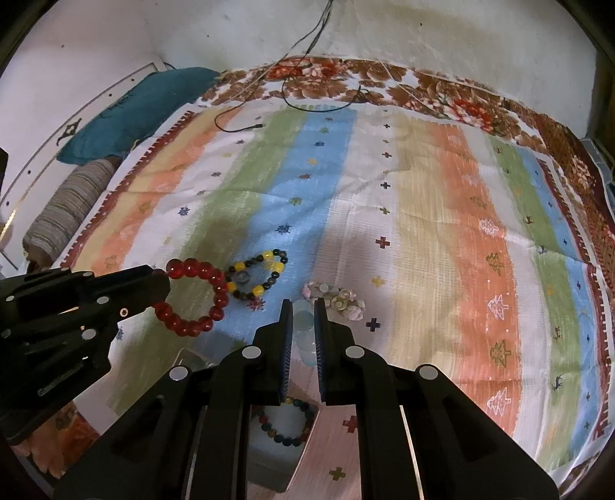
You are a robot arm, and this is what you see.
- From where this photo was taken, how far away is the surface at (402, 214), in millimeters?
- 334 millimeters
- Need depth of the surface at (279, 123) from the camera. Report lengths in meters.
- 0.525 meters
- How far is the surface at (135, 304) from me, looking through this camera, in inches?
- 3.9 inches
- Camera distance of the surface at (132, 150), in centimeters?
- 53.5 centimeters
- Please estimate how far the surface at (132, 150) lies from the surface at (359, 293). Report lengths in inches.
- 29.5 inches
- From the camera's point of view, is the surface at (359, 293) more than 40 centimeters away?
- No
